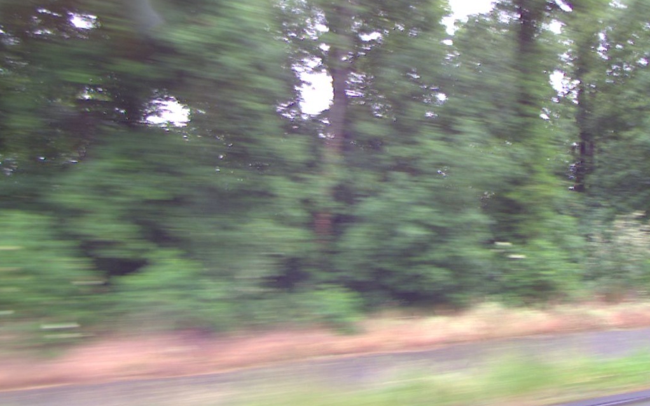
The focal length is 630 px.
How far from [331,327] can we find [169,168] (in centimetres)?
395

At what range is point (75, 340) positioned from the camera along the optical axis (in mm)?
9166

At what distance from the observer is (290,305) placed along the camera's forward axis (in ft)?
42.8

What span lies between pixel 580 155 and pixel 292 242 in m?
27.9

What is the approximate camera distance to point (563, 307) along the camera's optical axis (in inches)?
506

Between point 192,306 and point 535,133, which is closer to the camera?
point 192,306

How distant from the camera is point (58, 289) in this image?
913 centimetres

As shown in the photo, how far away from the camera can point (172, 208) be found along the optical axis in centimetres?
1115

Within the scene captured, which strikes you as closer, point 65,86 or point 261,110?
point 65,86

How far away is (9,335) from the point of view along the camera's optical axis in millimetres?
8292

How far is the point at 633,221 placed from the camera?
851 inches

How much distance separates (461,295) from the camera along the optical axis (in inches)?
554

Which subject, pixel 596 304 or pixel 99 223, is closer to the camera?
pixel 99 223

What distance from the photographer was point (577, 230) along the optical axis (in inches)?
837

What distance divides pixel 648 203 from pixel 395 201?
12.6 meters

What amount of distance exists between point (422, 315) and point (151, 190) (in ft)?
20.0

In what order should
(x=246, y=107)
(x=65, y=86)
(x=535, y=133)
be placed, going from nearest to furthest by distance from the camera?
(x=65, y=86)
(x=246, y=107)
(x=535, y=133)

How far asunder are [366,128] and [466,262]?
13.4 ft

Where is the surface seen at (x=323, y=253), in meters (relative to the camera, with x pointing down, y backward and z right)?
(1.44, -18.19, -0.03)

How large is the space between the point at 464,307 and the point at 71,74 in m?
9.05

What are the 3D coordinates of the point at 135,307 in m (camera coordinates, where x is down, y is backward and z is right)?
(1.53, -9.50, -2.87)

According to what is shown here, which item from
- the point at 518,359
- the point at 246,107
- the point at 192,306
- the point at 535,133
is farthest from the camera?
the point at 535,133

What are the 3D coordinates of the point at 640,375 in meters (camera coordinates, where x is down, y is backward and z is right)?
(1.97, -7.25, 3.74)
